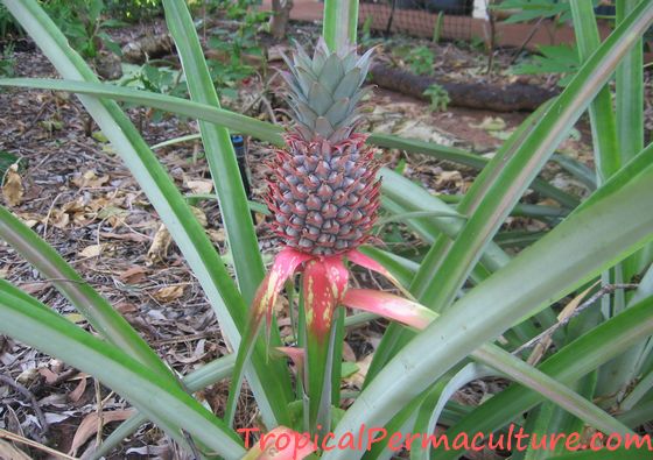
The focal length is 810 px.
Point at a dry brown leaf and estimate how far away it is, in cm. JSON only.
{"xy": [92, 426], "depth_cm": 98.3}
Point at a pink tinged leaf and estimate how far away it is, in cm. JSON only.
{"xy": [255, 318], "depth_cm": 68.6}
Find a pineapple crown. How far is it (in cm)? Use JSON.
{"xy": [325, 91], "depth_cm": 69.0}
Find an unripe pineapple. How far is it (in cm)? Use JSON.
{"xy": [325, 156], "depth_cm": 69.9}
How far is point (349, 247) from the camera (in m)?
0.72
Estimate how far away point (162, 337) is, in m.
1.13
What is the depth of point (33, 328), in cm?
60.3
